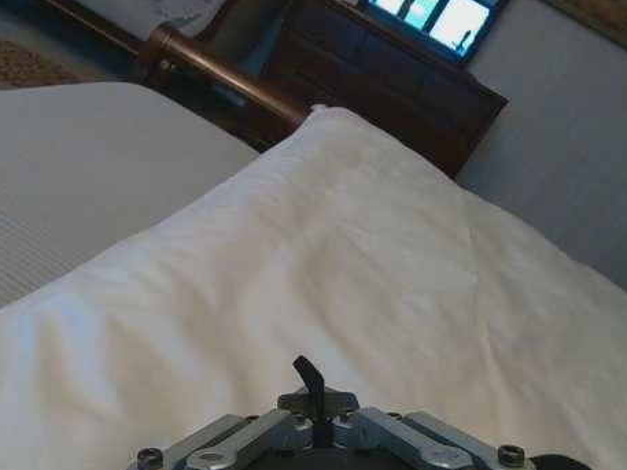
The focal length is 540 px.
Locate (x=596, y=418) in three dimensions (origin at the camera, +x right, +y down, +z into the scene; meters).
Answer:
(0.268, 0.175, 0.513)

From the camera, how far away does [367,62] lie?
2.757 m

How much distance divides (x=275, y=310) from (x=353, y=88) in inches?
100.76

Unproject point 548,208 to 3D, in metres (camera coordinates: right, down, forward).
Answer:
(1.382, -0.148, 3.289)

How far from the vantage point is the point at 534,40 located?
3.053 m

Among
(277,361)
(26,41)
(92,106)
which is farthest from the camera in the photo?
(26,41)

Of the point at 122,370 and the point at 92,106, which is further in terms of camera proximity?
the point at 92,106

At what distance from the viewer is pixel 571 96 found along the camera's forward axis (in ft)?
10.167

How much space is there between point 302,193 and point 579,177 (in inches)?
117.43

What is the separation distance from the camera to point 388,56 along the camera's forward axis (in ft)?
8.982

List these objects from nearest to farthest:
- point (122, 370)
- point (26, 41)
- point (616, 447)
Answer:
point (122, 370)
point (616, 447)
point (26, 41)

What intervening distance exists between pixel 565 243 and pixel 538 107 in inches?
32.24

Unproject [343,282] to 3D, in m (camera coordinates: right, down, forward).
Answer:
(0.026, 0.043, 0.481)

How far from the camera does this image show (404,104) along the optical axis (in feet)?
9.141

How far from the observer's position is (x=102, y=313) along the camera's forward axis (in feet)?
0.942

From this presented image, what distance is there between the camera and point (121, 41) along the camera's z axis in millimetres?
2686

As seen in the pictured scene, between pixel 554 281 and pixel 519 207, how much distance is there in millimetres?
2534

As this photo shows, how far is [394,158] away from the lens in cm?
114.5

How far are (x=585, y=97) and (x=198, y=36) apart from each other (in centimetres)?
209.0

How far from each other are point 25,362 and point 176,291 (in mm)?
114

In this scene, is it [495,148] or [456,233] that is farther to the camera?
[495,148]

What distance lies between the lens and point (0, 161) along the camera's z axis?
709 mm

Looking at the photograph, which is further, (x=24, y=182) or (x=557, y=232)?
(x=557, y=232)
